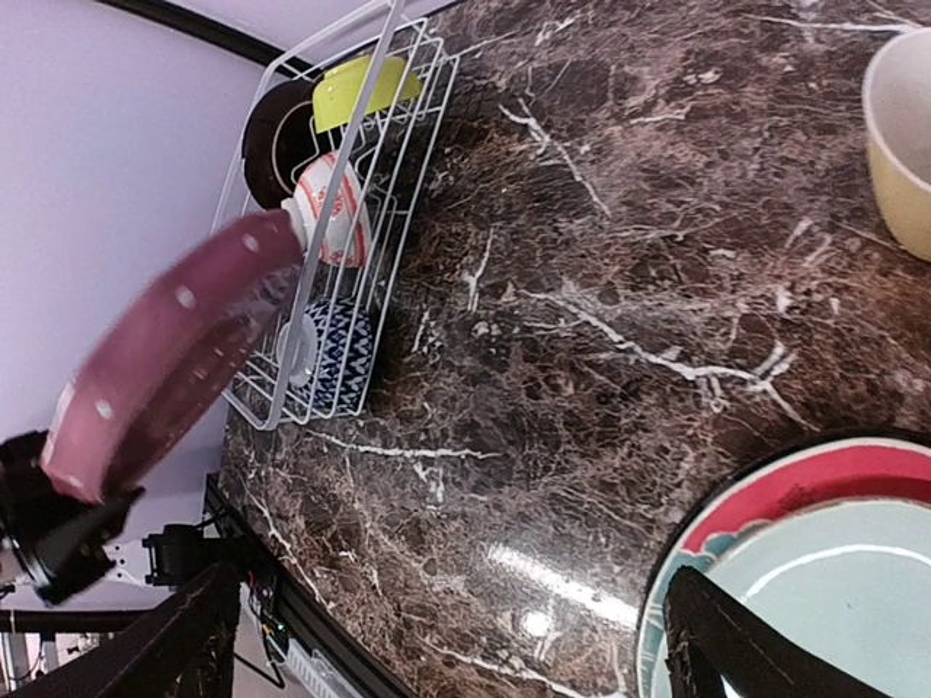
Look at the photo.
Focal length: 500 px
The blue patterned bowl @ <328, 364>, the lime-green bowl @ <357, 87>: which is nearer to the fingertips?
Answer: blue patterned bowl
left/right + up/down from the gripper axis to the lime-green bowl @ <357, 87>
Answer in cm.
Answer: left by 8.3, up by 12.5
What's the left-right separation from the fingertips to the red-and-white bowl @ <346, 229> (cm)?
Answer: left by 8.9
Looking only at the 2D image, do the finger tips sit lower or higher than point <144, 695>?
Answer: higher
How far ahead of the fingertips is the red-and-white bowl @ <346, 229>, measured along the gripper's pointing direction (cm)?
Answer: 34.3
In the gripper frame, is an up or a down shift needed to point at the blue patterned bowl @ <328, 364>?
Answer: down
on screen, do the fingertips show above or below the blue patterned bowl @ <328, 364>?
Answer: below
